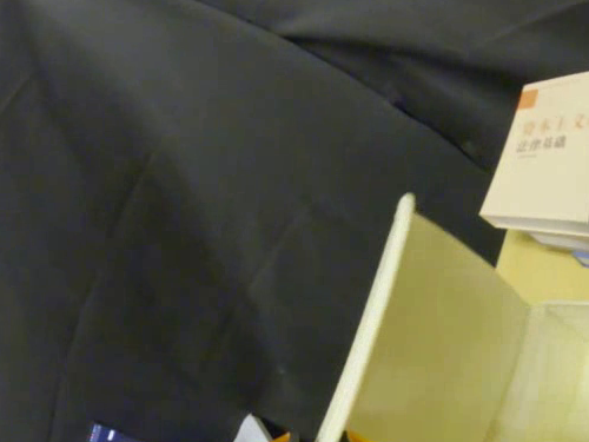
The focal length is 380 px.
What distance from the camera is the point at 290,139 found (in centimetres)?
72.7

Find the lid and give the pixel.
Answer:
[371,330]

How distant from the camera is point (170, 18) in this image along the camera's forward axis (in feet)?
2.172

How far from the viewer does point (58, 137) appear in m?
0.610

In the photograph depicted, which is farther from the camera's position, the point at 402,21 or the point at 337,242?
the point at 337,242

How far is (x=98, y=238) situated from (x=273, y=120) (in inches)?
16.38

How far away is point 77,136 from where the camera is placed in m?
0.622

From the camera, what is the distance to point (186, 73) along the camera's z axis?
0.675 m

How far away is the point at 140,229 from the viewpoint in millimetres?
655

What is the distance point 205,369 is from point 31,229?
0.468 metres

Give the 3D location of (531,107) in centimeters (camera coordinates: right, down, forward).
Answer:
(36.2, -21.9, 48.5)

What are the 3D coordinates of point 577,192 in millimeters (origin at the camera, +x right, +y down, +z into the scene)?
(310, -48, 334)

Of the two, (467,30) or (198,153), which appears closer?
(467,30)

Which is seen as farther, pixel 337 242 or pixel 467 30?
pixel 337 242

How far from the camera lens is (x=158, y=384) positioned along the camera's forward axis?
65.2 cm

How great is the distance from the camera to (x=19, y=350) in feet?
1.865

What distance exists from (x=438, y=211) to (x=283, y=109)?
42.4cm

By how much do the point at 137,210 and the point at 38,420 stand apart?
1.884 ft
